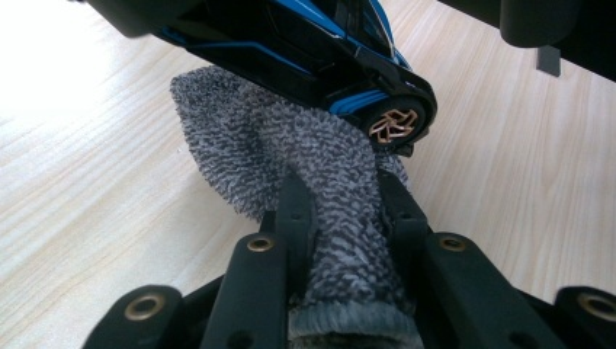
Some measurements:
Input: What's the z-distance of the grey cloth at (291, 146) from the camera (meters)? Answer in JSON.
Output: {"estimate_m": 0.104}
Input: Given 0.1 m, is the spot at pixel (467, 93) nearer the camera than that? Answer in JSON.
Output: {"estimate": false}
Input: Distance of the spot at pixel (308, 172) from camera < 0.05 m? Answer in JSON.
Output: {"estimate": false}
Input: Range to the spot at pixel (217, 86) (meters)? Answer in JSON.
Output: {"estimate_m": 0.136}
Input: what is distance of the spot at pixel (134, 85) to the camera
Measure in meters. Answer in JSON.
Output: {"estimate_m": 0.207}
